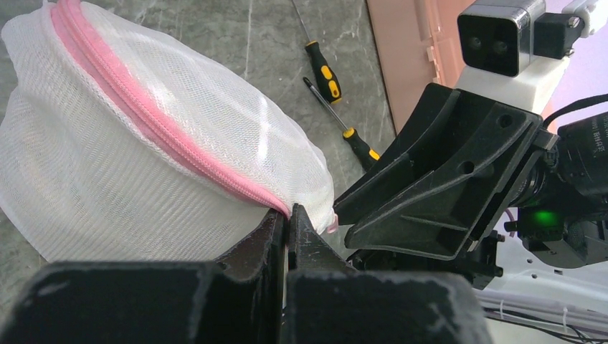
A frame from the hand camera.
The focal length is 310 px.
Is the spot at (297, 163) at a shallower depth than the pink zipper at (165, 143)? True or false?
false
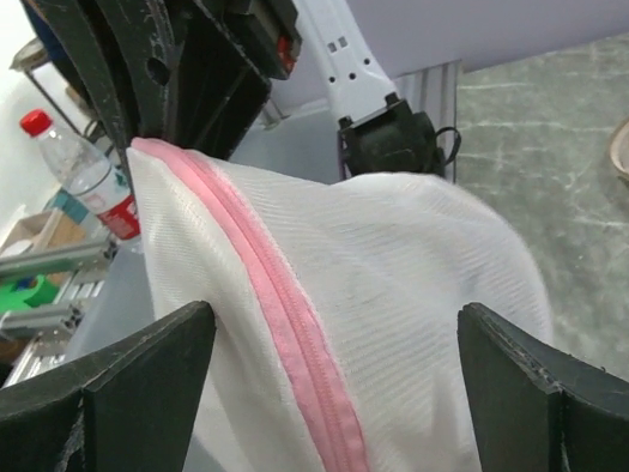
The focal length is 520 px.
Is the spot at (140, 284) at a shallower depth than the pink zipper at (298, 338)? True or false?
false
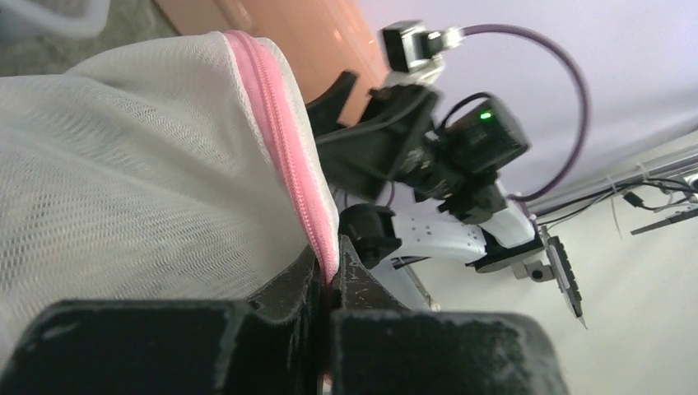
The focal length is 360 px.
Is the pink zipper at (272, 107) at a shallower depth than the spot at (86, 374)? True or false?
false
